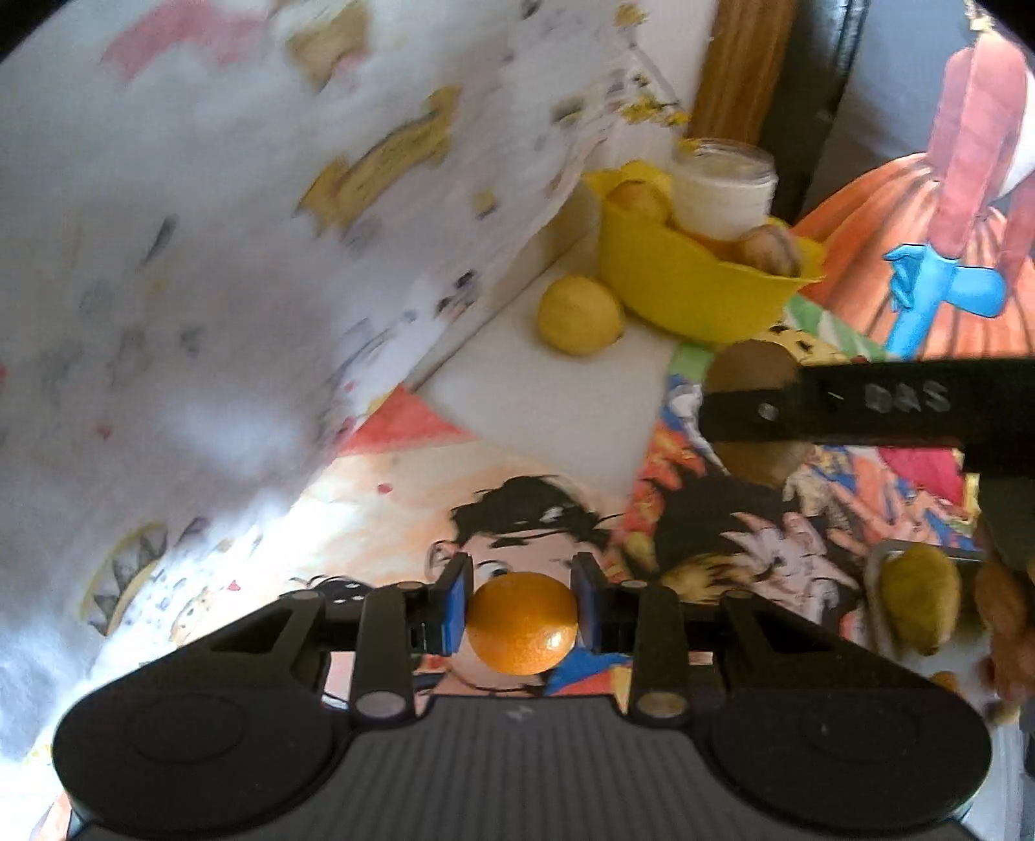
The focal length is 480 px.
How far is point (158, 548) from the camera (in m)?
0.103
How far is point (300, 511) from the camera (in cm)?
21.9
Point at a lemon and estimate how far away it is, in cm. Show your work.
Location: (580, 319)
Endpoints: (542, 297), (619, 336)
Size in pixels = √((619 - 542)² + (336 - 297)²) = 86 px
Actual size ≈ 6.1 cm
Distance from the camera = focal length × actual size / size in pixels = 480 × 6.1 / 86 = 34.0 cm
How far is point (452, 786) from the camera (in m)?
0.044
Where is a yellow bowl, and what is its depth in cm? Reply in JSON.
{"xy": [663, 273], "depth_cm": 32.4}
